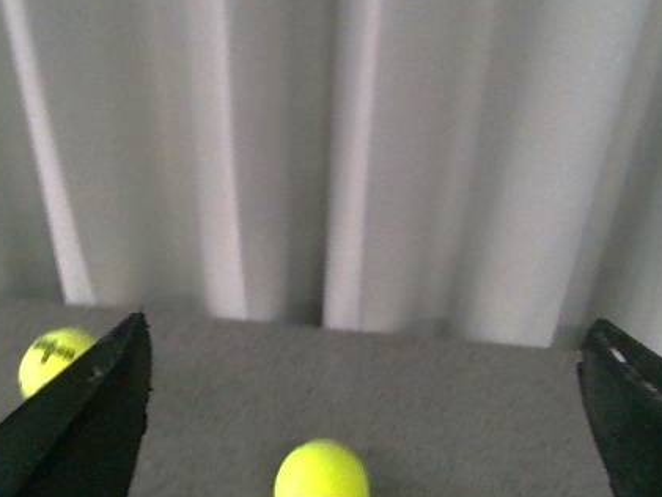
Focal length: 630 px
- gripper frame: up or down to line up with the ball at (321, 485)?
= Down.
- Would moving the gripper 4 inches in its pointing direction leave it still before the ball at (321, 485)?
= Yep.
